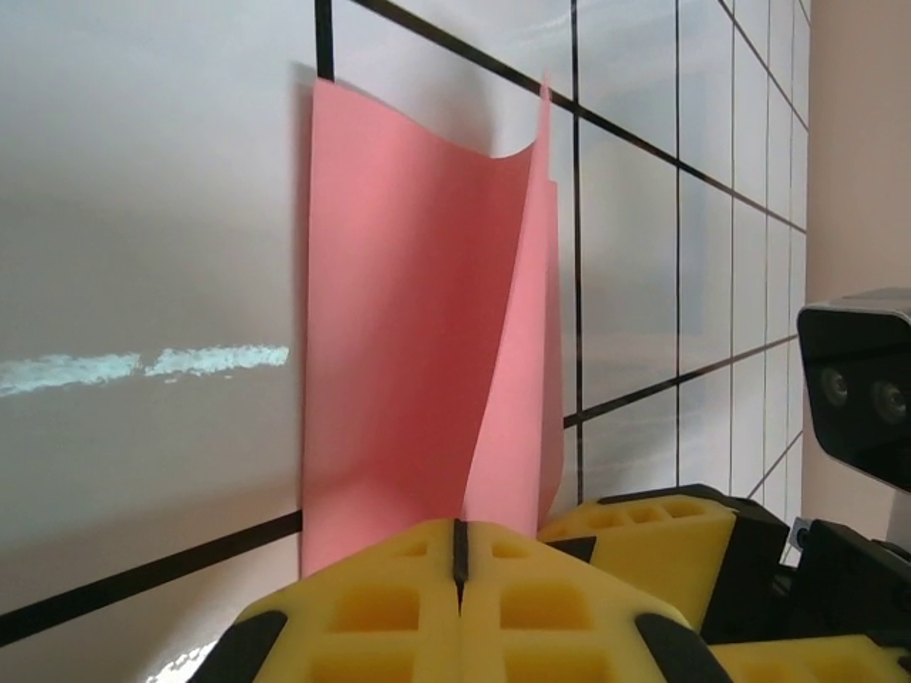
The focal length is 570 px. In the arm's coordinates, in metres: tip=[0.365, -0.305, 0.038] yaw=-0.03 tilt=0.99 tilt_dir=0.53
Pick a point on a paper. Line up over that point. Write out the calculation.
Paper: at (432, 380)
Where the gripper would land: (347, 517)
Error right in the picture ≈ 0.024 m
Error up in the picture ≈ 0.026 m
Picture right, in the arm's axes = (cos(yaw), sin(yaw)) = (cos(-0.03), sin(-0.03)) = (1.000, -0.030)
Picture up, in the arm's axes = (-sin(yaw), cos(yaw)) = (0.030, 1.000)
Move = error right × picture right + error up × picture up = 0.024 × (1.000, -0.030) + 0.026 × (0.030, 1.000) = (0.025, 0.025) m
New position = tip + move = (0.365, -0.305) + (0.025, 0.025) = (0.390, -0.280) m
Distance to move = √(0.025² + 0.025²) = 0.035 m
Lined up before moving (within 0.02 m)? 0.035 ≥ 0.02, so no
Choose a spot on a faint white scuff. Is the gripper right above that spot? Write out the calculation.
Faint white scuff: at (54, 370)
Where the gripper would land: (347, 517)
Error right in the picture ≈ -0.050 m
Error up in the picture ≈ 0.031 m
Picture right, in the arm's axes = (cos(yaw), sin(yaw)) = (cos(-0.03), sin(-0.03)) = (1.000, -0.030)
Picture up, in the arm's axes = (-sin(yaw), cos(yaw)) = (0.030, 1.000)
Move = error right × picture right + error up × picture up = -0.050 × (1.000, -0.030) + 0.031 × (0.030, 1.000) = (-0.049, 0.033) m
New position = tip + move = (0.365, -0.305) + (-0.049, 0.033) = (0.316, -0.272) m
Distance to move = √((-0.049)² + 0.033²) = 0.059 m
Lined up (within 0.02 m)? 0.059 ≥ 0.02, so no
